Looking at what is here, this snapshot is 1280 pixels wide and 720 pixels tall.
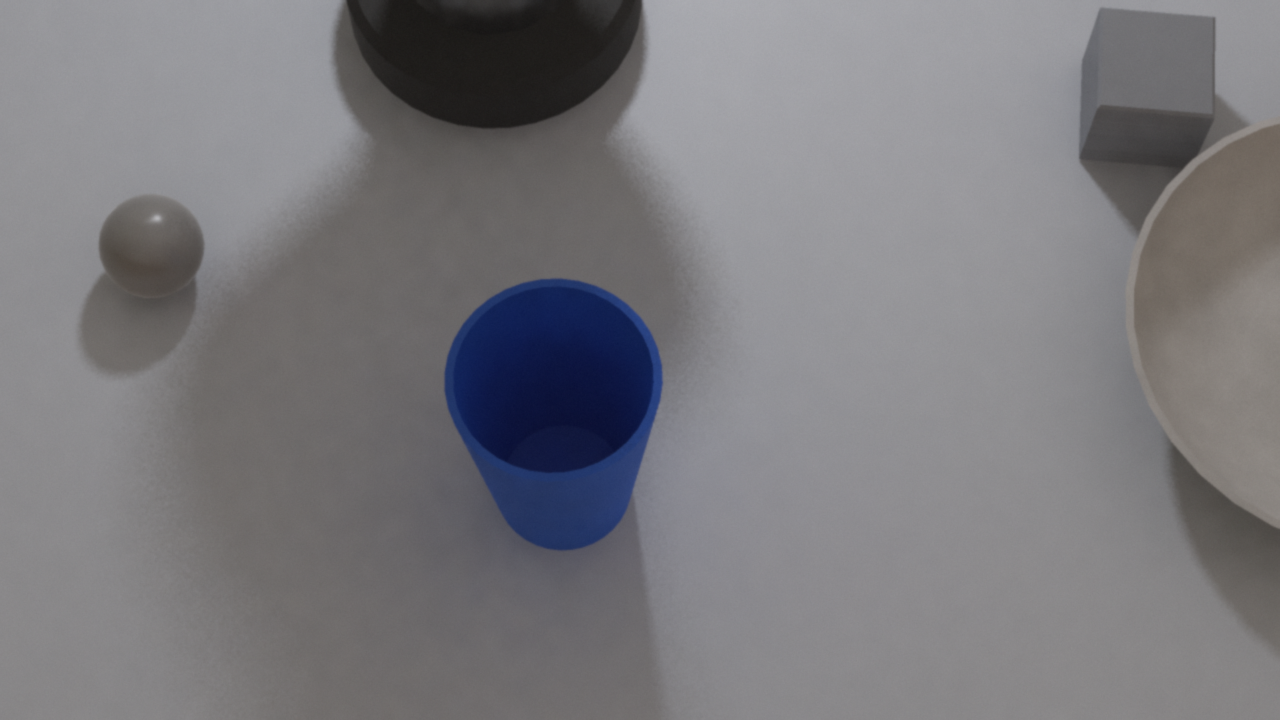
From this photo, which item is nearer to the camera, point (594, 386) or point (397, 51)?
point (594, 386)

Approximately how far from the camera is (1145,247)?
899mm

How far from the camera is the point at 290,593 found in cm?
89.0

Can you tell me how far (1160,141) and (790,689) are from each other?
25.9 centimetres

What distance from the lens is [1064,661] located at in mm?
879

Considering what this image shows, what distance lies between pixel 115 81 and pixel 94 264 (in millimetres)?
81

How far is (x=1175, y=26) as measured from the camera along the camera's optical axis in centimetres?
92.8

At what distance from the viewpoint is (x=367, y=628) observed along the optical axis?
0.88m

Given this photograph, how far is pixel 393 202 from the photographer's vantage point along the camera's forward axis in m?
0.95

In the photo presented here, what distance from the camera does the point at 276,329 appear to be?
0.93 m

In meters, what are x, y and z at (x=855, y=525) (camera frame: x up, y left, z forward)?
(-0.062, -0.080, 0.899)

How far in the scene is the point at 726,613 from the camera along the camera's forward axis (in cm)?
88.6

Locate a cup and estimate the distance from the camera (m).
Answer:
(555, 406), 0.896 m

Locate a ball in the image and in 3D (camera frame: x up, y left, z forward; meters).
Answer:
(151, 245), at (0.043, 0.183, 0.901)

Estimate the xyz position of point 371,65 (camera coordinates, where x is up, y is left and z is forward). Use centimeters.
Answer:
(11.7, 10.7, 96.2)

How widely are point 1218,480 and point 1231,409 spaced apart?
5.7cm

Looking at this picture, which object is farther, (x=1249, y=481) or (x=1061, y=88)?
(x=1061, y=88)

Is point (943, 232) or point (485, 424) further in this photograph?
point (943, 232)

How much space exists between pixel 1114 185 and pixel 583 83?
21.3 centimetres
